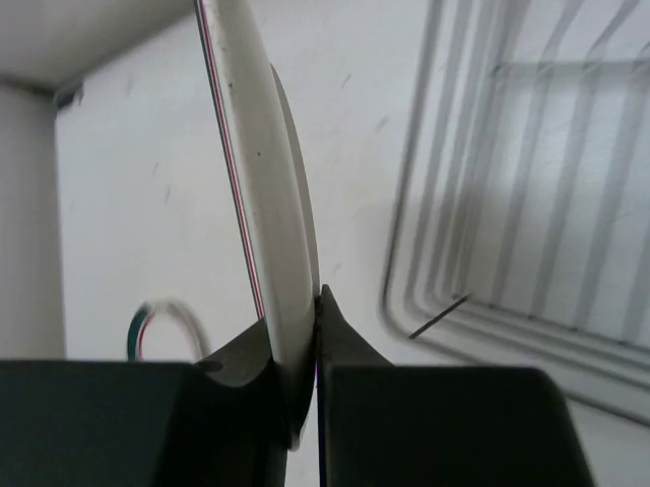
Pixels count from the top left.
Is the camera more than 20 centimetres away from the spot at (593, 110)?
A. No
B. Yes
B
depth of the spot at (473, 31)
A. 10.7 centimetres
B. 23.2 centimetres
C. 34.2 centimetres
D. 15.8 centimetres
C
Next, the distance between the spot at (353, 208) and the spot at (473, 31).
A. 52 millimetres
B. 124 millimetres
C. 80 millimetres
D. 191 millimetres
D
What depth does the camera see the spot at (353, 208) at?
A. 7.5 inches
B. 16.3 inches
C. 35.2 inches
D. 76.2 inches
B
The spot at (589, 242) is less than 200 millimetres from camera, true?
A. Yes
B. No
B
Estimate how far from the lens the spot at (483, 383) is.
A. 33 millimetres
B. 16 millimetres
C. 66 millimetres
A
